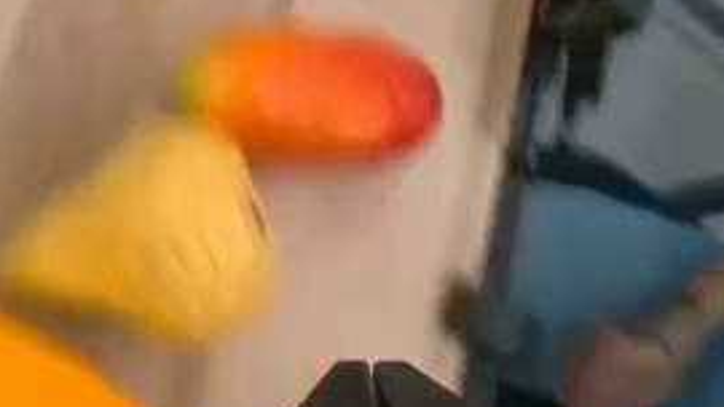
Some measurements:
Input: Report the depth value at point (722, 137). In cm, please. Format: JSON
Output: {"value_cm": 204.3}
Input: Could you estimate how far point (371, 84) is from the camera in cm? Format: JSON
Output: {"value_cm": 32.4}
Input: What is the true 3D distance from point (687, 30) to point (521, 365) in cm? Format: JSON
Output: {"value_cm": 175.3}
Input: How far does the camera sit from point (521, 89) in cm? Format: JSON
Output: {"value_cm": 45.1}
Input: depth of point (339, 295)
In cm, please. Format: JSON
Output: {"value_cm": 37.4}
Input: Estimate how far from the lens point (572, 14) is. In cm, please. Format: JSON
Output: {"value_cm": 43.6}
